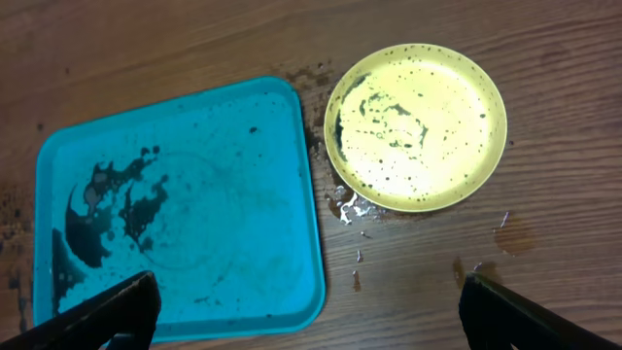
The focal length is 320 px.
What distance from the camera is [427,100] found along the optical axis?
347mm

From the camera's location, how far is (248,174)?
1.291ft

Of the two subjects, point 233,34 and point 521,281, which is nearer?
point 521,281

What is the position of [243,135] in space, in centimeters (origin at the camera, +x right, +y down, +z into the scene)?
(-8.3, -4.9, 40.4)

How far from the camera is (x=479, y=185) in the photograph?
1.031 ft

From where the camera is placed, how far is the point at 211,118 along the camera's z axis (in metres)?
0.420

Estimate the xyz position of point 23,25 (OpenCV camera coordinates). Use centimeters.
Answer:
(-49.5, -25.7, 54.5)

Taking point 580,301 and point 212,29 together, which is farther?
point 212,29

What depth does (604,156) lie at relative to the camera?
0.309 metres

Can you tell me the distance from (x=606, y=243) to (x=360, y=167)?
0.244 m

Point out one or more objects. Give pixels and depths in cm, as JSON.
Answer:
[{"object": "round plate", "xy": [416, 126], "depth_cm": 34.5}]

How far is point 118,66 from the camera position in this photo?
47.9 centimetres

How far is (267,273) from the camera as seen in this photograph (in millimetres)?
369

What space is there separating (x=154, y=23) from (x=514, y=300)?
1.818ft

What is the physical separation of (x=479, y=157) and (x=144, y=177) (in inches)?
16.39

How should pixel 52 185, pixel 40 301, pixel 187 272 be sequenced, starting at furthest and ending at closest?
1. pixel 52 185
2. pixel 40 301
3. pixel 187 272

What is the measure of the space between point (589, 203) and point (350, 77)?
272 mm

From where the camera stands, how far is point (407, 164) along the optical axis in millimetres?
340
